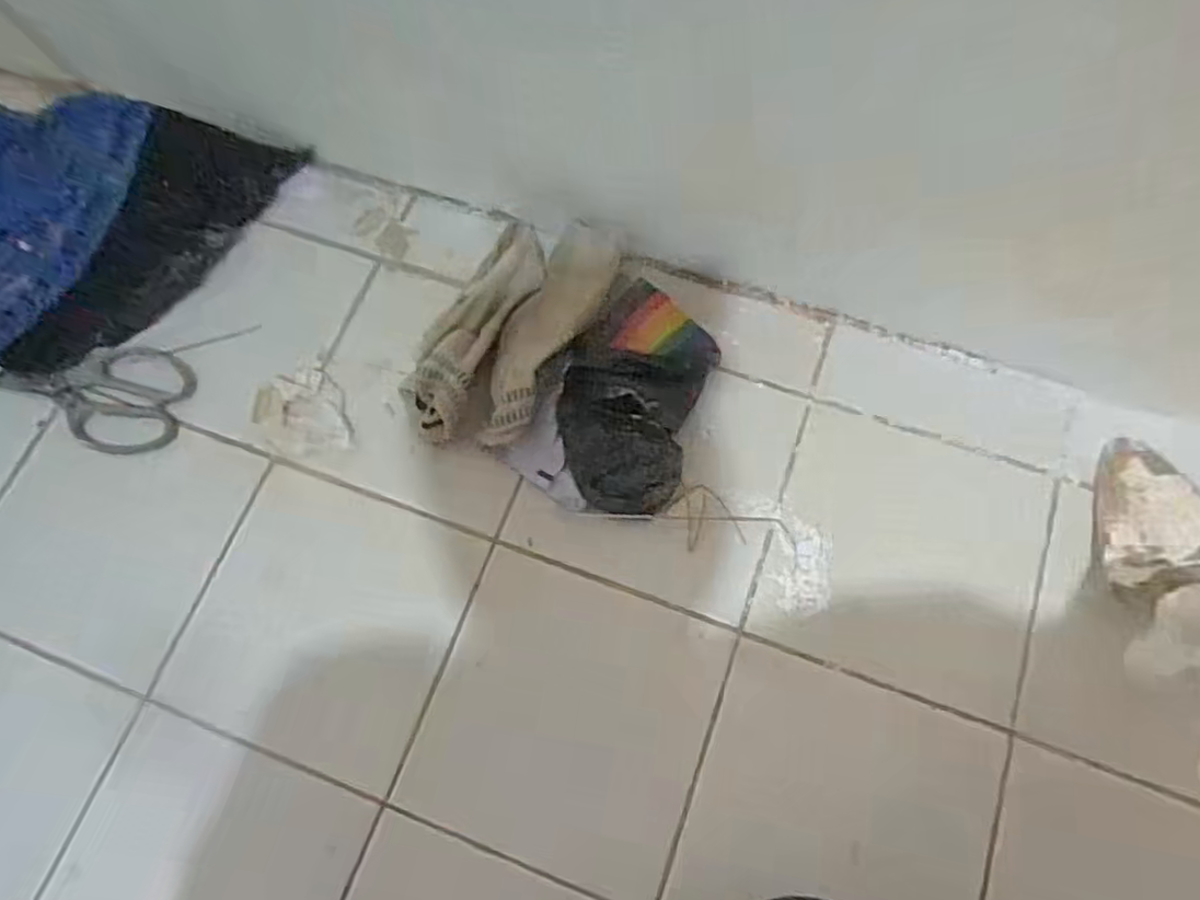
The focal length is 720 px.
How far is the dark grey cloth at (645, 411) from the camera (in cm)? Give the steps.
Edges: (657, 287), (589, 511)
True size ~ 18.8 cm
Apparent size = sqrt((657 - 589)**2 + (511 - 287)**2) = 234 px
Distance = focal length * true size / apparent size = 720 * 18.8 / 234 = 57.8 cm
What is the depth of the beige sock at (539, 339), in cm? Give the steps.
Edges: (604, 233), (478, 440)
True size ~ 19.8 cm
Apparent size = sqrt((604 - 478)**2 + (440 - 233)**2) = 242 px
Distance = focal length * true size / apparent size = 720 * 19.8 / 242 = 58.9 cm
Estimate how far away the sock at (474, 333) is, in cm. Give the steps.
Edges: (530, 225), (419, 426)
True size ~ 19.2 cm
Apparent size = sqrt((530 - 419)**2 + (426 - 225)**2) = 230 px
Distance = focal length * true size / apparent size = 720 * 19.2 / 230 = 60.1 cm
